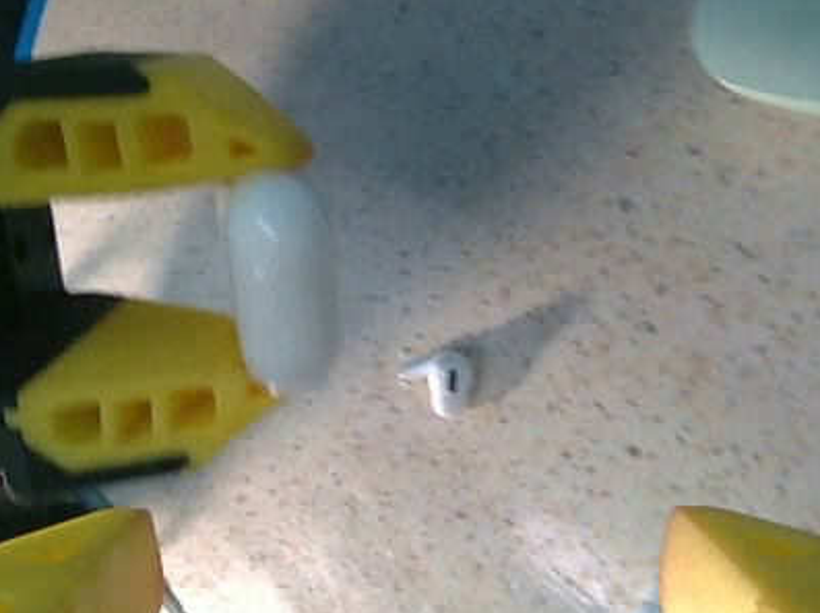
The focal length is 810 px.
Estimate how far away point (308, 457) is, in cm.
33.8
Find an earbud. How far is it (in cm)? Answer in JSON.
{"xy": [447, 370], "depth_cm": 27.4}
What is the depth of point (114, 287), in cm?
47.6
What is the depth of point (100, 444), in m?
0.171
